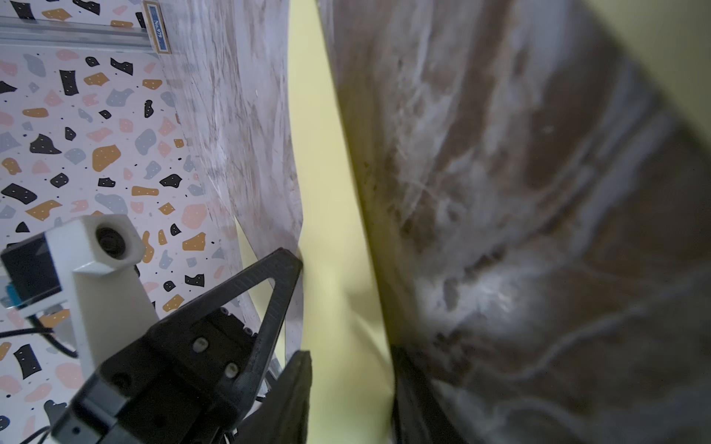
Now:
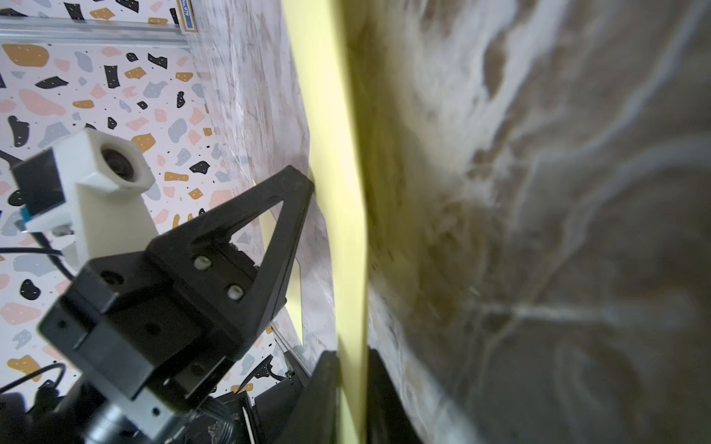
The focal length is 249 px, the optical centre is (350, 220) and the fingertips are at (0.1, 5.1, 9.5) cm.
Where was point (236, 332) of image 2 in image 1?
[232, 408]
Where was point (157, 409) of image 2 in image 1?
out of view
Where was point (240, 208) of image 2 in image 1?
[235, 292]
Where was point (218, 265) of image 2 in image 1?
[213, 341]
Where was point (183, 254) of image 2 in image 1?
[182, 339]
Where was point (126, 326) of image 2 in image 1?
[137, 424]
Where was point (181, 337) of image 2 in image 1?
[184, 422]
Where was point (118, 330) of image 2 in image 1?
[130, 431]
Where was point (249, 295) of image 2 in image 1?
[244, 373]
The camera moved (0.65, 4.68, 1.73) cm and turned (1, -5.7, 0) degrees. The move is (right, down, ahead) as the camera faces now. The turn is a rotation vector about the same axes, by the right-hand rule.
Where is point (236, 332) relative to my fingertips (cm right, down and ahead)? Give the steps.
Same point in image 1: (232, 408)
Lens distortion: small
With the camera's turn undone = (232, 408) rotated by (-1, 5.7, 0) degrees = (260, 407)
Parallax in y = 407 - 332 = 75 px
Pixels from centre = 407 - 220 = 187 px
Depth = (focal length * move down - pixels from centre * move ahead) / parallax = (249 * 4.68 - 187 * 1.73) / 75 = (1165.32 - 323.51) / 75 = 841.81 / 75 = 11.2 cm
Right of the camera ≈ -5.2 cm
Down from the camera ≈ 4.7 cm
Offset = (right, down, depth) - fingertips = (-5.2, 4.7, 11.2) - (0.1, 5.1, 9.5) = (-5.3, -0.4, 1.7) cm
Between the fingers? no
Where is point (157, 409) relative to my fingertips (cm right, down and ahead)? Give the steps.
Same point in image 1: out of view, so can't triangulate
Estimated depth ≈ 9.3 cm
Right of the camera ≈ -7.2 cm
Down from the camera ≈ 6.6 cm
Offset = (right, down, depth) - fingertips = (-7.2, 6.6, 9.3) - (0.1, 5.1, 9.5) = (-7.3, 1.5, -0.2) cm
Between the fingers? no
